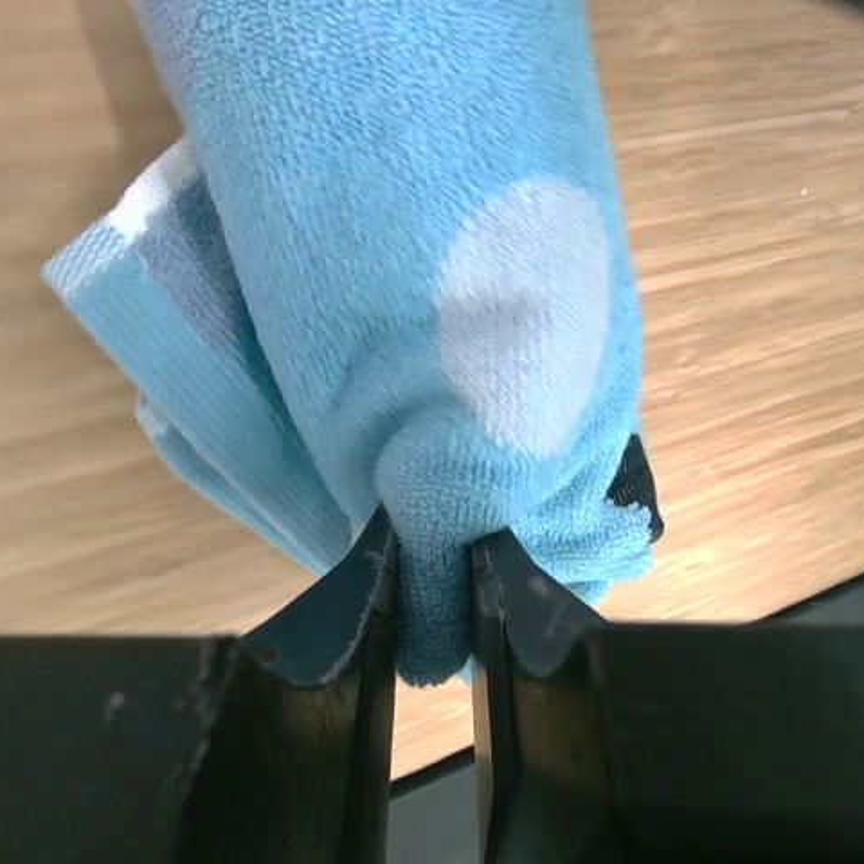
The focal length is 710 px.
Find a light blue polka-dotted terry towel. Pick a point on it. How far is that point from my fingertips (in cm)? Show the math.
Where the fingertips would meet: pixel (441, 522), depth ~ 14.9 cm
Light blue polka-dotted terry towel: pixel (360, 296), depth ~ 12.1 cm
Forward = object depth - fingertip depth = 12.1 - 14.9 = -2.8 cm
Right of the fingertips ~ -1.3 cm
Down from the fingertips ~ -4.2 cm
Straight-line distance = sqrt(forward**2 + right**2 + down**2) = sqrt((-2.8)**2 + (-1.3)**2 + (-4.2)**2) = 5.2 cm
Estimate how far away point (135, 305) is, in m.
0.12
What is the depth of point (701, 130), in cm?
17.8
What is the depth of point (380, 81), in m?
0.12
